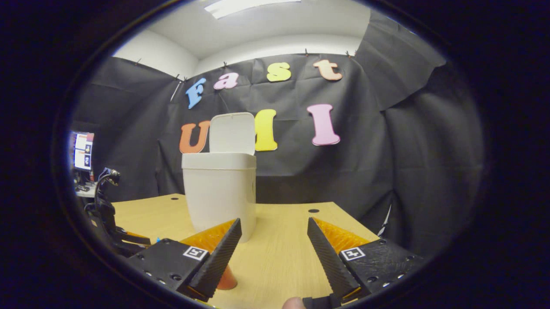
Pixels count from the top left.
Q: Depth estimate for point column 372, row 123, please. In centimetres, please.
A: 67.5 centimetres
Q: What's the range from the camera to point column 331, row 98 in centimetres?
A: 75.6 centimetres
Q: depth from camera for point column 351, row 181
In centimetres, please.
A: 68.7 centimetres
